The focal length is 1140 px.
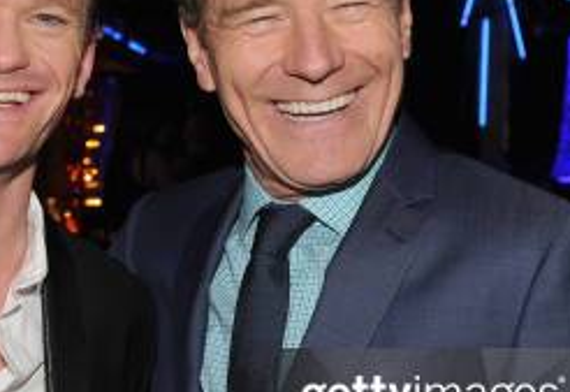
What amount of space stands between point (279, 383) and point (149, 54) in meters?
33.0

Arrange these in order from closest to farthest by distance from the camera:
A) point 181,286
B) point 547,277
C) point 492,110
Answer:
point 547,277, point 181,286, point 492,110

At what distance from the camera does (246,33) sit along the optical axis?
195cm

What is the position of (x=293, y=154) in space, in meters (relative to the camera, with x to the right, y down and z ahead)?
(0.01, -0.07, 1.90)

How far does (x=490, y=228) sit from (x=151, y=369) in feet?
2.49

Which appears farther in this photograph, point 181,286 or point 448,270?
point 181,286

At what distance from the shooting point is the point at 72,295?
2030mm

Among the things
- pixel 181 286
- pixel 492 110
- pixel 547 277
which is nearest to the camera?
pixel 547 277

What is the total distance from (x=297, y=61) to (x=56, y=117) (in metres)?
0.46

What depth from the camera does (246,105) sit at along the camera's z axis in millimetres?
1985

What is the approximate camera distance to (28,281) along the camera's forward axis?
6.54 feet

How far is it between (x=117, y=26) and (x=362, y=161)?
70.5ft

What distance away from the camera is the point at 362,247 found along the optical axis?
1.81 meters

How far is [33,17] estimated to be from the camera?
6.52 ft

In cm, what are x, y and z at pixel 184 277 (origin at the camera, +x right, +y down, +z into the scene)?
(-19, 15, 214)

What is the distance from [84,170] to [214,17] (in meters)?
14.0

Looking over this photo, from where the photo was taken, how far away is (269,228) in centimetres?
192

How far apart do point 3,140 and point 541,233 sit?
89 centimetres

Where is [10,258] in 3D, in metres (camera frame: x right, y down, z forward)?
(-0.50, 0.11, 2.05)

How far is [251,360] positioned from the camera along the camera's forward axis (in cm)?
182

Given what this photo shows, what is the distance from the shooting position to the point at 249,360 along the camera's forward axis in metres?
1.82

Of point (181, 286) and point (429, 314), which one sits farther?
point (181, 286)
